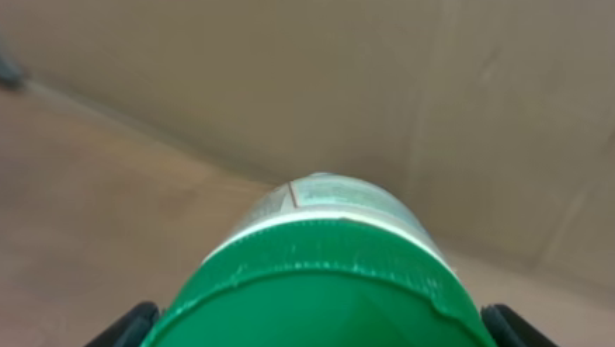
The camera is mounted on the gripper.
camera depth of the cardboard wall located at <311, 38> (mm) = 376
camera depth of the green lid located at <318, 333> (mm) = 69
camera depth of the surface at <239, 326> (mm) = 70
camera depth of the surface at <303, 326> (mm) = 70
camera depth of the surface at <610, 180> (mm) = 339
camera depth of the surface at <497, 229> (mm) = 439
